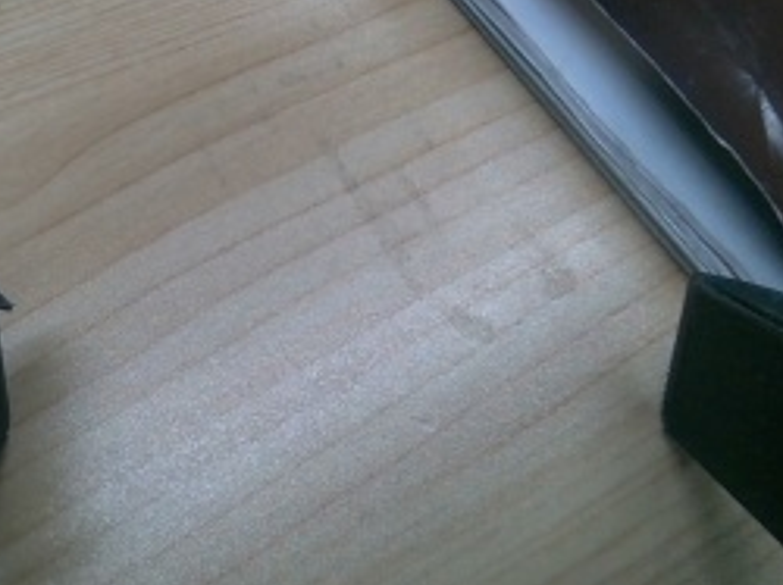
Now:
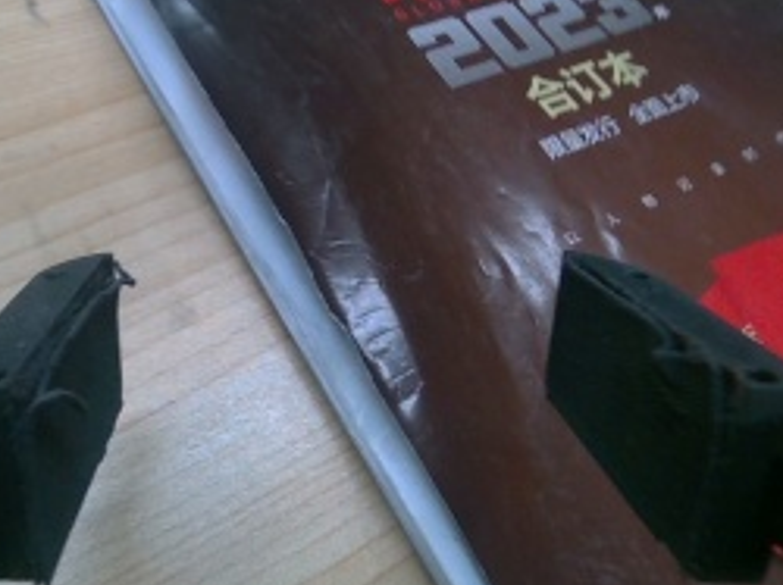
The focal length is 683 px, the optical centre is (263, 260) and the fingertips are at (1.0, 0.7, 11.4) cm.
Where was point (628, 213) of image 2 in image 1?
out of view
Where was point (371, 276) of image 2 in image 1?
out of view
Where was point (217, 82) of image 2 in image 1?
out of view
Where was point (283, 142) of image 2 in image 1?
[685, 36]
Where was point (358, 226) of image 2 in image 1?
out of view
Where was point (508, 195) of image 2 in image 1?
out of view
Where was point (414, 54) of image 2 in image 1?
out of view
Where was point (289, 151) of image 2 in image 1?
[696, 48]
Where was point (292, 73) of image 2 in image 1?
out of view
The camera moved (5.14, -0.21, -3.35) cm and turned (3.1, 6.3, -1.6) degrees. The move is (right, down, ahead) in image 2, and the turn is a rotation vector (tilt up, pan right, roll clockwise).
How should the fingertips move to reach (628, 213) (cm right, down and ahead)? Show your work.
Match in image 1: out of view, so can't triangulate
Estimated depth ≈ 16.4 cm
Right of the camera = (x - centre x) · depth / focal length = (628 - 263) · 16.4 / 683 = 8.8 cm
Down from the camera = (y - centre y) · depth / focal length = (213 - 260) · 16.4 / 683 = -1.1 cm
From the fingertips = (right, down, depth) - fingertips = (8.8, -1.1, 16.4) - (1.0, 0.7, 11.4) = (7.8, -1.8, 5.0) cm
Would the fingertips close on that exact spot? no
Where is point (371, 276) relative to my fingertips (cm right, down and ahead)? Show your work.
Match in image 1: out of view, so can't triangulate
Estimated depth ≈ 14.6 cm
Right of the camera = (x - centre x) · depth / focal length = (371 - 263) · 14.6 / 683 = 2.3 cm
Down from the camera = (y - centre y) · depth / focal length = (276 - 260) · 14.6 / 683 = 0.3 cm
From the fingertips = (right, down, depth) - fingertips = (2.3, 0.3, 14.6) - (1.0, 0.7, 11.4) = (1.3, -0.4, 3.2) cm
Would the fingertips close on that exact spot? no
